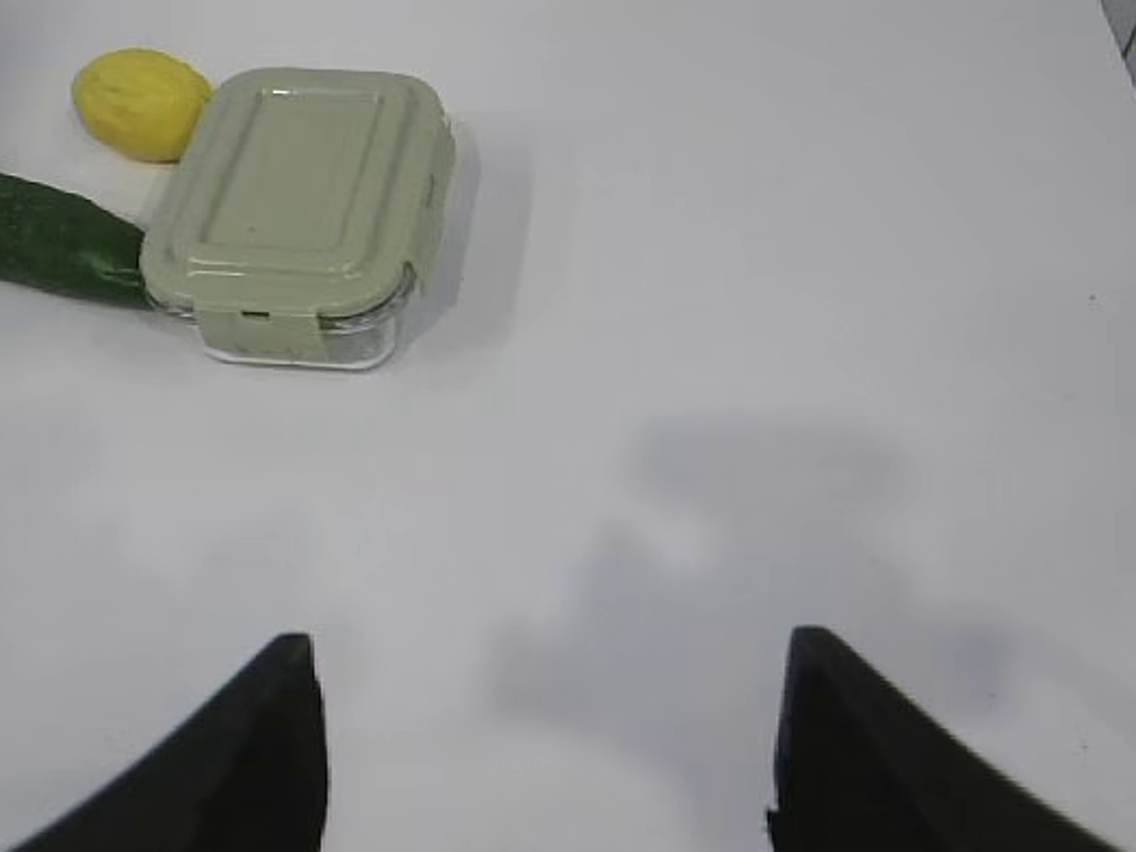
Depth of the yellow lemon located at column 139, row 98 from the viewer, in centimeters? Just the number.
48.6
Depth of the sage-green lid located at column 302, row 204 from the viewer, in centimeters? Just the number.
41.1
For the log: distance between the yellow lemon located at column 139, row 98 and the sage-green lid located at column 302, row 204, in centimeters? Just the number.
13.6
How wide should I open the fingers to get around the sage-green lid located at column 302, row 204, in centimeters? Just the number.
10.6
